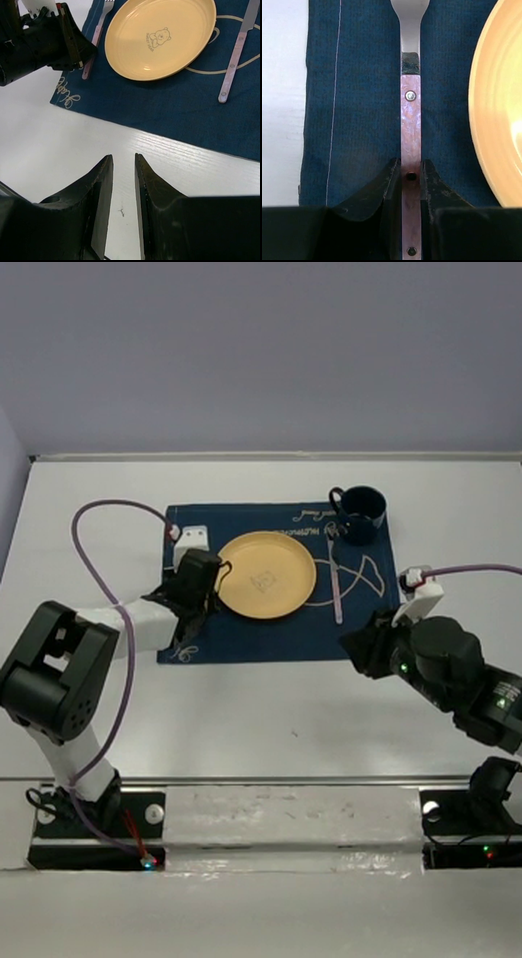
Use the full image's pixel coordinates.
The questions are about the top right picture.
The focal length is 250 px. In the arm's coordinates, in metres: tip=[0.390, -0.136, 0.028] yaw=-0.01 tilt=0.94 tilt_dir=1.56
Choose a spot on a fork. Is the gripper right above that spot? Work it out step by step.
Fork: pixel (409, 107)
Where the gripper would land: (412, 163)
Error right in the image ~ -0.001 m
Error up in the image ~ 0.033 m
Image right, in the arm's axes = (cos(yaw), sin(yaw)) = (cos(-0.01), sin(-0.01)) = (1.000, -0.010)
Image up, in the arm's axes = (-sin(yaw), cos(yaw)) = (0.010, 1.000)
Move = error right * image right + error up * image up = -0.001 * (1.000, -0.010) + 0.033 * (0.010, 1.000) = (-0.001, 0.033) m
New position = tip + move = (0.390, -0.136) + (-0.001, 0.033) = (0.389, -0.103) m
Distance to move = sqrt((-0.001)**2 + 0.033**2) = 0.033 m
Lined up (within 0.02 m)? 0.033 >= 0.02, so no
